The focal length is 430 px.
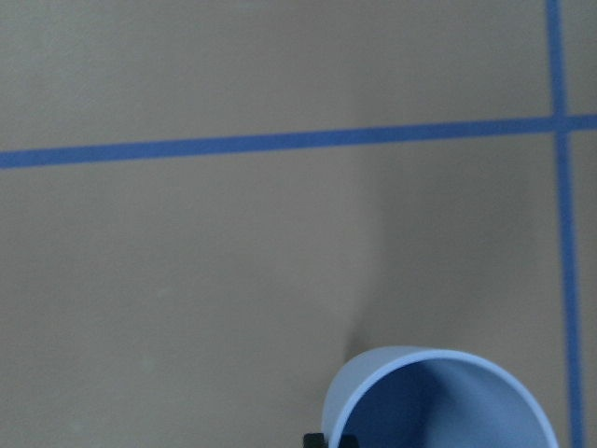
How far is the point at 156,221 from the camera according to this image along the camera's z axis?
0.271m

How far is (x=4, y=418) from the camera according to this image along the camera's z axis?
26.0 centimetres

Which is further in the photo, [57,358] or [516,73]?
[516,73]

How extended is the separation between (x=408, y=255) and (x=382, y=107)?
0.319ft

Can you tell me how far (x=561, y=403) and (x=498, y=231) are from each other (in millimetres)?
118

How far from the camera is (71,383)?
264mm

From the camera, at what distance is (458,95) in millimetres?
287

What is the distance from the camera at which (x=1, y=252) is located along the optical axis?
0.264m

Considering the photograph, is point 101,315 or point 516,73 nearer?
point 101,315

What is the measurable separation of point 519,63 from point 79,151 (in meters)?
0.291

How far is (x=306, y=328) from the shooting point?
27.4 centimetres

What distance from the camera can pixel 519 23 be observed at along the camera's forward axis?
0.292m

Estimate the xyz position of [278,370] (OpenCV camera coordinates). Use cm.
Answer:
(-1.3, 9.0, 27.2)

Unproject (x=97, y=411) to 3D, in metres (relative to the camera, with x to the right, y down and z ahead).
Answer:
(-0.123, 0.113, 0.264)

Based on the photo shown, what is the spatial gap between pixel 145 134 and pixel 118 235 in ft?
0.214

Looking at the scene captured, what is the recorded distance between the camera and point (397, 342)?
0.908 ft

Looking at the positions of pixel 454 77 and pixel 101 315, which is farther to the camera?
pixel 454 77

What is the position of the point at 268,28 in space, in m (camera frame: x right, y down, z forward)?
(-0.020, -0.128, 0.281)

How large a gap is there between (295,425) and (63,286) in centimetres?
16.6

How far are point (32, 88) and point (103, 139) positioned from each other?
5.5cm

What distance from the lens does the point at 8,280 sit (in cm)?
26.3
